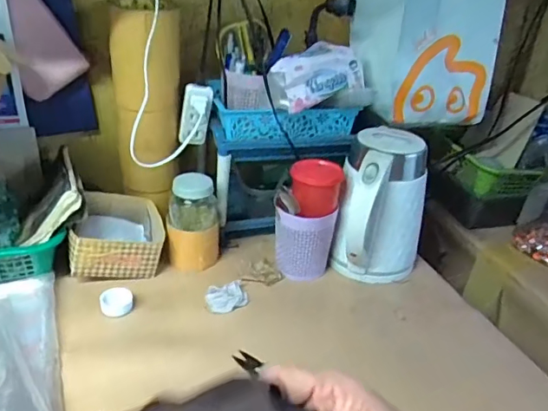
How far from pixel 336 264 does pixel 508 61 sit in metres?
0.64

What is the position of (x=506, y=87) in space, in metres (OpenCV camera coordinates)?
(0.503, -0.256, 1.058)

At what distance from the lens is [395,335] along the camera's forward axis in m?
0.71

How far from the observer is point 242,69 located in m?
0.79

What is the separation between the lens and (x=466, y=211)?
994mm

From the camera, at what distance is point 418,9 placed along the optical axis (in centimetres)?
79.5

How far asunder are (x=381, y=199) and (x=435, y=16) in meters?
0.34

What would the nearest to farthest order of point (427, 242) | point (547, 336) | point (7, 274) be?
point (7, 274) → point (547, 336) → point (427, 242)

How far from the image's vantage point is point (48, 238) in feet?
2.18

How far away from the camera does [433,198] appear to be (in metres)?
1.08

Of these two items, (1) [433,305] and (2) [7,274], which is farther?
(1) [433,305]

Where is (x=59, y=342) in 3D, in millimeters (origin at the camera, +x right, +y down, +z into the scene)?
(-266, 169, 606)

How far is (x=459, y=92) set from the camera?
0.87 m

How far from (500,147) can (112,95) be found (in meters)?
0.76

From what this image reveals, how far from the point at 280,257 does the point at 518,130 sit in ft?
1.92

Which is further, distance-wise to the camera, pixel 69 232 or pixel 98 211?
pixel 98 211

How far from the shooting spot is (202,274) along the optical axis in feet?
2.52

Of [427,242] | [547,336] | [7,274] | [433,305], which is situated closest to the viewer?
[7,274]

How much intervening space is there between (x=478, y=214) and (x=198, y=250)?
566 millimetres

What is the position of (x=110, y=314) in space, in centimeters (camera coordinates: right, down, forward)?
(-22.3, 14.9, 66.8)

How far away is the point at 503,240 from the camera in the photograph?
3.131ft

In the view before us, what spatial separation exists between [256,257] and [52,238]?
12.21 inches

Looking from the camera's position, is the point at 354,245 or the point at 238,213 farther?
the point at 238,213
